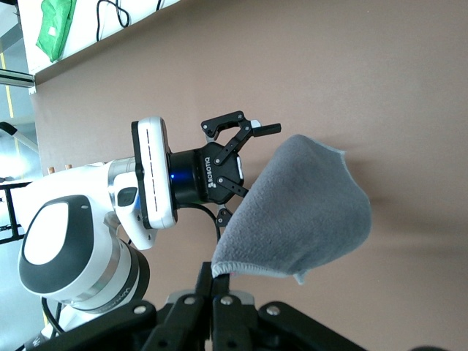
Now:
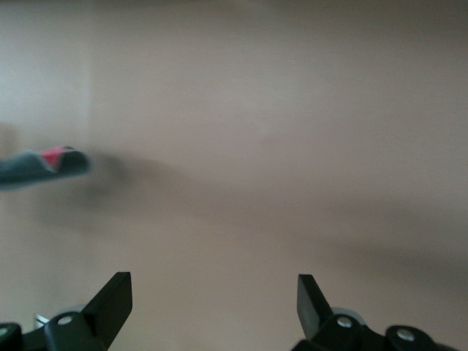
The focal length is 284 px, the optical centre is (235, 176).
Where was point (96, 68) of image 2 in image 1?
[200, 77]
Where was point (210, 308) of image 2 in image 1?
[387, 312]
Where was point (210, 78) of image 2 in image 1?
[333, 43]
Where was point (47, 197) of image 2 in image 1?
hidden
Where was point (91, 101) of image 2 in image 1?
[199, 111]
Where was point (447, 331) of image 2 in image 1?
out of view
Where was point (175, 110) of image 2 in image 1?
[296, 90]
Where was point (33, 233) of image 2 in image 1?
[158, 262]
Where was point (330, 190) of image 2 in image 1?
out of view
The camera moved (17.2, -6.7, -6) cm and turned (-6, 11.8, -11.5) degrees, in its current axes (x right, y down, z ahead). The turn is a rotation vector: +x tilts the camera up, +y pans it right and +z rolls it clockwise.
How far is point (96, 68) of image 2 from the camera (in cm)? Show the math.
In image 1: (200, 77)
Lens distortion: small
Without the rotation = (200, 77) rotated by (6, -11.8, 11.5) degrees = (161, 26)
Shift in x = 161 - 96 = 65 px
Pixels from centre = 161 - 235 = -74 px
Depth = (focal length × move right - pixels from centre × move ahead) / shift = (284 × 17.2 - (-74) × (-6)) / 65 = (4884.8 - 444) / 65 = 4440.8 / 65 = 68.3 cm
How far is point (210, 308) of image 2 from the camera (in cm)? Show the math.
In image 1: (387, 312)
Lens distortion: small
Without the rotation = (387, 312) rotated by (6, -11.8, 11.5) degrees = (291, 288)
Shift in x = 291 - 210 = 81 px
Pixels from centre = 291 - 235 = 56 px
Depth = (focal length × move right - pixels from centre × move ahead) / shift = (284 × 17.2 - 56 × (-6)) / 81 = (4884.8 - (-336)) / 81 = 5220.8 / 81 = 64.5 cm
